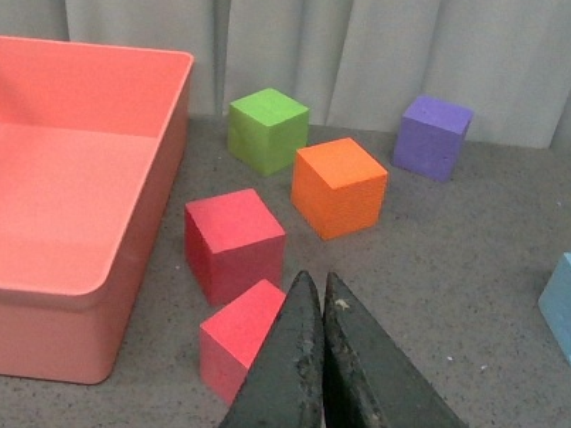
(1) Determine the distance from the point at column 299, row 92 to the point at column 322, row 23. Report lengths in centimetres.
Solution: Approx. 8.8 cm
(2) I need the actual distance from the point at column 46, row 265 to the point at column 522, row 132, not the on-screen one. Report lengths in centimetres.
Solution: Approx. 53.8 cm
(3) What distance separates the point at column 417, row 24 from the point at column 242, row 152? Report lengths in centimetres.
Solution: Approx. 22.5 cm
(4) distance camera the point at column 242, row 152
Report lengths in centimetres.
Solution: Approx. 59.3 cm
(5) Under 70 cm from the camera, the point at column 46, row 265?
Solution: Yes
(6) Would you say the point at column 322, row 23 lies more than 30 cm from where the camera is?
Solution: Yes
